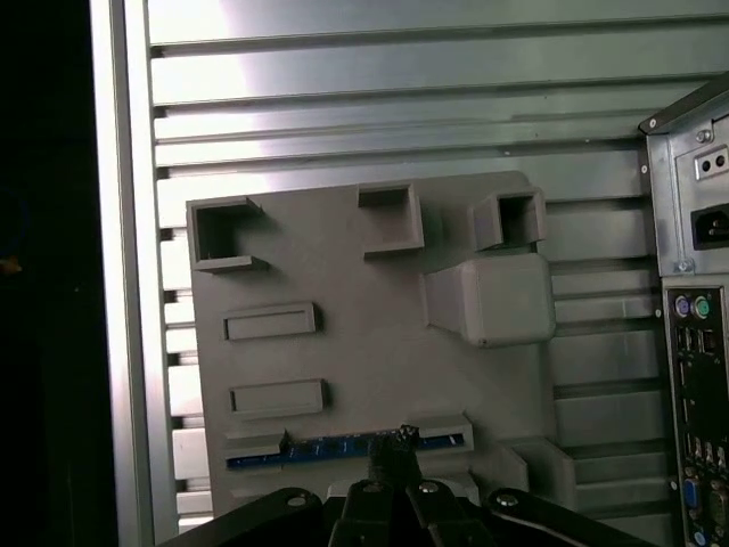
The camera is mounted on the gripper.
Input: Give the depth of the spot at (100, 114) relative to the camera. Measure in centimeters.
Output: 28.6 centimeters
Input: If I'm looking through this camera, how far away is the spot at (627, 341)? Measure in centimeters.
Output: 29.0 centimeters
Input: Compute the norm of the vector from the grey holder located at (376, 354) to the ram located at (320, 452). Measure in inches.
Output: 2.6 inches
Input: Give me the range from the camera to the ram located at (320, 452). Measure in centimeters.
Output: 25.5 centimeters
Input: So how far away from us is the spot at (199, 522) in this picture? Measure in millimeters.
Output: 280 millimeters
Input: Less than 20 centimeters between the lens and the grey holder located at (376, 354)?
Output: no
